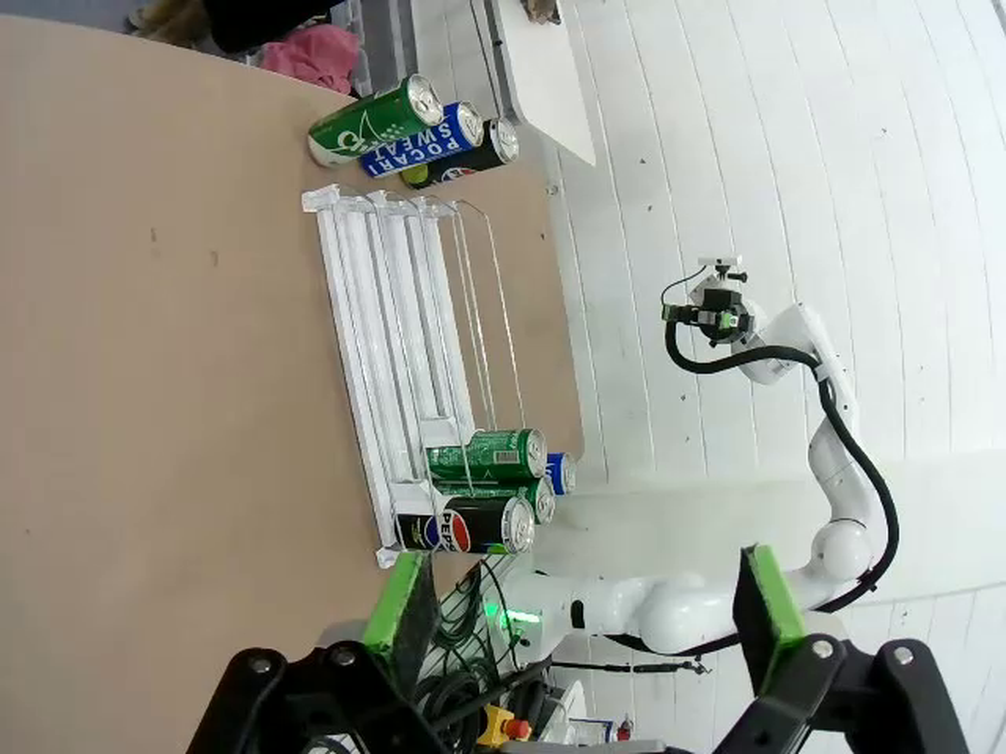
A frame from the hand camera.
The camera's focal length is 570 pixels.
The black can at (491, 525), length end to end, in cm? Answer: Approx. 13.5 cm.
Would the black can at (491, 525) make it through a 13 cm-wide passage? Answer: Yes.
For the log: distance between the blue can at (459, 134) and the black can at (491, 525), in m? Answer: Approx. 0.379 m.
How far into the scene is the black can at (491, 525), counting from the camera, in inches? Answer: Approx. 20.1 in.
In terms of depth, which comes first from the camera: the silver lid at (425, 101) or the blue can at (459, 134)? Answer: The silver lid.
